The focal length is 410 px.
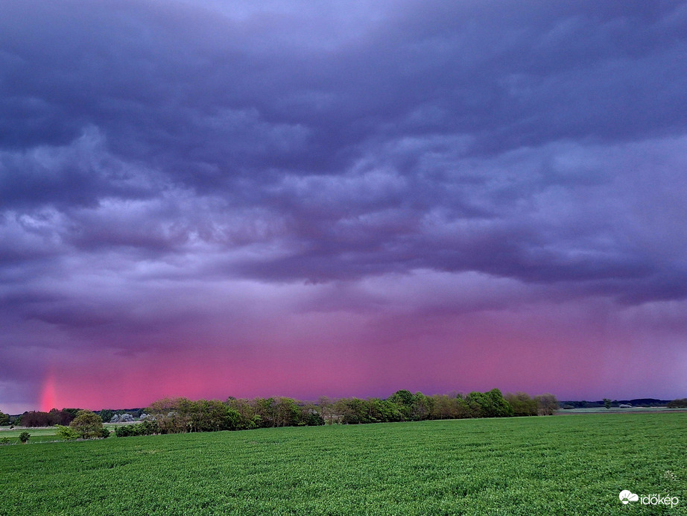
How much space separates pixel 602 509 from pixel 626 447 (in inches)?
907

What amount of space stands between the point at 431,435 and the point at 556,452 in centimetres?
2554

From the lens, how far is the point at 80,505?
22328 mm

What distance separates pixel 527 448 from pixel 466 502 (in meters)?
21.7

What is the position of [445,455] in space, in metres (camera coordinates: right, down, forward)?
(8.58, 16.50, 34.28)

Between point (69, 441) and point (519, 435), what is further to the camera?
point (69, 441)

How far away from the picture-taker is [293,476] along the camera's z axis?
89.0ft

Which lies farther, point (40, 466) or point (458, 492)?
point (40, 466)

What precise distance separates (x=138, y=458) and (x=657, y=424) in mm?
73092

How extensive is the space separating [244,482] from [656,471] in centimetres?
2428

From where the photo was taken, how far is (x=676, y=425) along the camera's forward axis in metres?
60.7

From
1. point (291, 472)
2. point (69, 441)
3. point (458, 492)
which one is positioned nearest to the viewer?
point (458, 492)

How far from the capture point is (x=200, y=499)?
22.0m

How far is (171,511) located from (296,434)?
160 ft

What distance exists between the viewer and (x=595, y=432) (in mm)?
51625

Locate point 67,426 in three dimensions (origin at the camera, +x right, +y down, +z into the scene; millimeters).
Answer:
(-52634, 32177, 78062)

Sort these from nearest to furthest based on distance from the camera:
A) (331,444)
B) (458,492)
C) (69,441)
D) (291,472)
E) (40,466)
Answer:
(458,492) → (291,472) → (40,466) → (331,444) → (69,441)

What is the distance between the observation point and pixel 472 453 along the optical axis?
34750 millimetres

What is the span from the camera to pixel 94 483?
28.0 metres

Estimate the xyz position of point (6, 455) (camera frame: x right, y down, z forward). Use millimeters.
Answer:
(-39605, 23150, 48094)

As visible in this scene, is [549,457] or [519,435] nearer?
[549,457]

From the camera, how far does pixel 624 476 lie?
2234 cm

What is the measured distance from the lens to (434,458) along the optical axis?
32.4 metres
